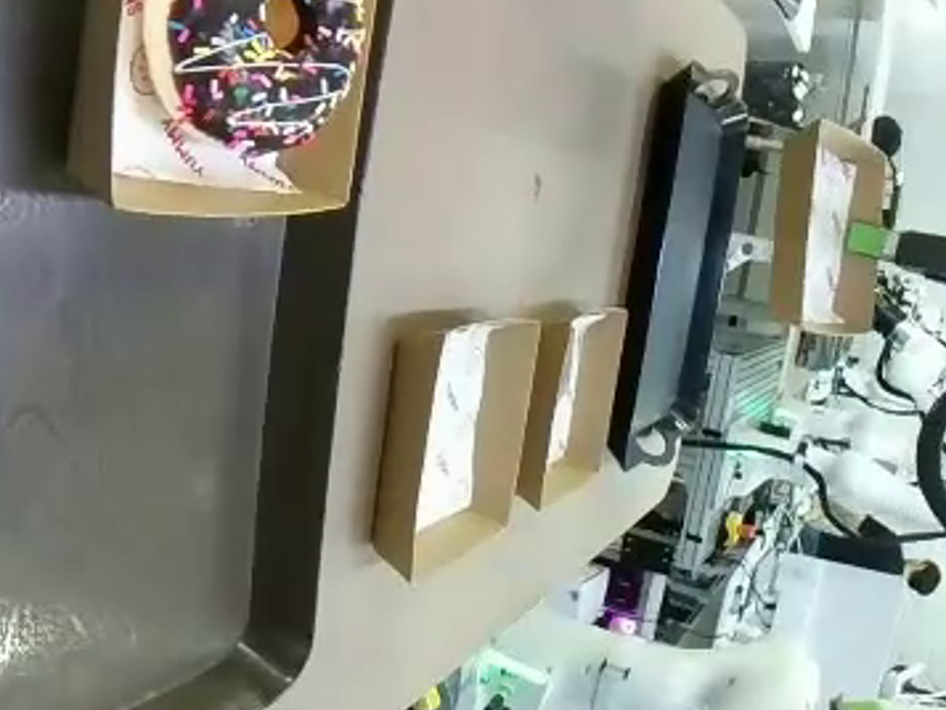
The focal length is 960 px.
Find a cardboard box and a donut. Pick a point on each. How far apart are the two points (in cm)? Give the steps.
Cardboard box: at (817, 279), depth: about 63.3 cm
Donut: at (258, 33), depth: about 28.7 cm
Difference in the image plane: about 27.8 cm
Depth difference = 63.3 - 28.7 = 34.6 cm
Straight-line distance = sqrt(difference in the image plane^2 + depth difference^2) = sqrt(27.8^2 + 34.6^2) = 44.4 cm
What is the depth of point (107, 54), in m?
0.247
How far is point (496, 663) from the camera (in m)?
1.103
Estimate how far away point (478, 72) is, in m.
0.519
